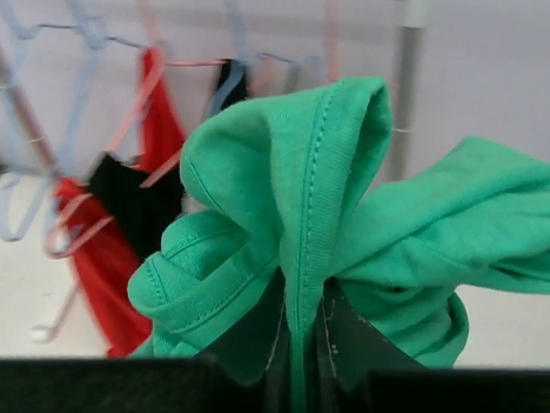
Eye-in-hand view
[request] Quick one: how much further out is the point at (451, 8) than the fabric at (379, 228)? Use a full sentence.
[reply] The point at (451, 8) is farther from the camera than the fabric at (379, 228) by 457 millimeters.
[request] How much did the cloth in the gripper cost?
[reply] I can't tell the cloth's price from the photo.
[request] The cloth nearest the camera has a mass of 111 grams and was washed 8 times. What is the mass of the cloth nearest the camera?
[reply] Its mass is 111 grams.
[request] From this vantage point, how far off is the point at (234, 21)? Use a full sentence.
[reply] Looking through the camera, the point at (234, 21) is about 676 millimeters away.
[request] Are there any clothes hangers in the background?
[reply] Yes, there are hangers in the background.
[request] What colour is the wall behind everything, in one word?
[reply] White
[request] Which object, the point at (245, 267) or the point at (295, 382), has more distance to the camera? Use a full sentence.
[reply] As for the point at (245, 267) and the point at (295, 382), the farther away is the point at (245, 267).
